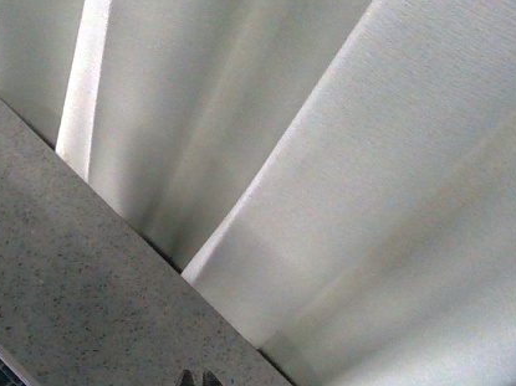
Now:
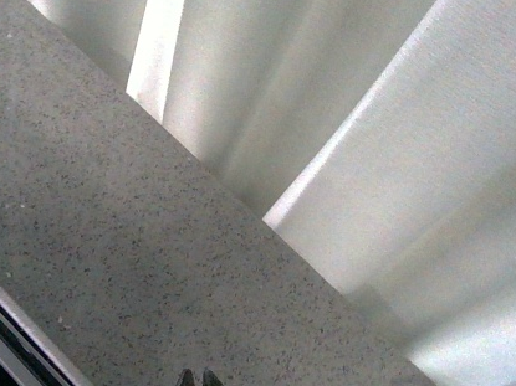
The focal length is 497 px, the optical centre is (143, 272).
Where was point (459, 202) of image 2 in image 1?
[342, 269]
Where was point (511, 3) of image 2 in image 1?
[356, 114]
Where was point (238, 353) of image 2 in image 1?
out of view
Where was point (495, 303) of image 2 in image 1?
[380, 357]
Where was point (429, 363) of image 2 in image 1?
out of view
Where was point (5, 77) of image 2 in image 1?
out of view
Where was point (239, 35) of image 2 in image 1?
[150, 111]
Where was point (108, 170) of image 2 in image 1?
[33, 229]
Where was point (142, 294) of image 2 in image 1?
[61, 351]
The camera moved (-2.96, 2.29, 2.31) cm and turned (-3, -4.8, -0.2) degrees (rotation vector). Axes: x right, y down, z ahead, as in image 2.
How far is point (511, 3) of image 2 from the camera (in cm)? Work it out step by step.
Match in image 1: (356, 114)
Lens distortion: small
Without the rotation = (356, 114) rotated by (3, 4.8, 0.2) degrees = (413, 78)
Disparity in x = 413 - 511 = -98 px
Pixels from centre = 413 - 143 = 270 px
Depth = (focal length * move right - pixels from centre * move ahead) / disparity = (497 * (-2.96) - 270 * 2.31) / (-98) = (-1471.12 - 623.7) / (-98) = -2094.82 / (-98) = 21.4 cm
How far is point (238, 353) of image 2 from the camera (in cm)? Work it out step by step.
Match in image 1: out of view, so can't triangulate
Depth by eye ~ 34.8 cm
